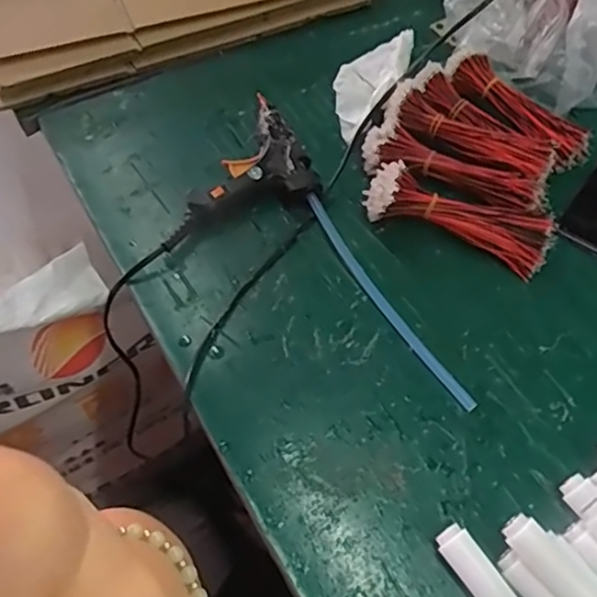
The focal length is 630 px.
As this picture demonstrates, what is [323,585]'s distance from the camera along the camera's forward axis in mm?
362

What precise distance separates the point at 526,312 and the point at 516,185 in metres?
0.11

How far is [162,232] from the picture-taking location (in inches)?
19.90

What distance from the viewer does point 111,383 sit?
783 millimetres

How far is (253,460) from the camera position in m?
0.40

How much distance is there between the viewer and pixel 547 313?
46.4 centimetres

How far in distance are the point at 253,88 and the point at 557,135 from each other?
0.903ft

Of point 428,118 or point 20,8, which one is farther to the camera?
point 20,8

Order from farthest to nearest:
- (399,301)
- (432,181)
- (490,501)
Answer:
(432,181)
(399,301)
(490,501)

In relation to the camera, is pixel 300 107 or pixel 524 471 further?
pixel 300 107

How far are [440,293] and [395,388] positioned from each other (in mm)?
89

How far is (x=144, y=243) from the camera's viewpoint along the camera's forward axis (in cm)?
50.2

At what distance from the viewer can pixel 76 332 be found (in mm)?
634

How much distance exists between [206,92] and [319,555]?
42.4 cm

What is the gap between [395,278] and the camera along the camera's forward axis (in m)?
0.48

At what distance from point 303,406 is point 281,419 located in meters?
0.02

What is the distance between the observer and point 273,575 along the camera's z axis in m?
1.03

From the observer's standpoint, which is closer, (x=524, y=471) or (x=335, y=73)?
(x=524, y=471)

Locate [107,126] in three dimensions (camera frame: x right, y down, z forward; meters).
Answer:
(-0.178, -0.160, 0.583)

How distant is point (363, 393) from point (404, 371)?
0.113 ft

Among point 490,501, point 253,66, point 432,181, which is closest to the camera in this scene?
point 490,501

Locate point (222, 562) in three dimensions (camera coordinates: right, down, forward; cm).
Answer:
(-12.7, 44.2, 104.8)

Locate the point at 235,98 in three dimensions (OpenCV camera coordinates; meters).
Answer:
(-0.059, -0.187, 0.588)
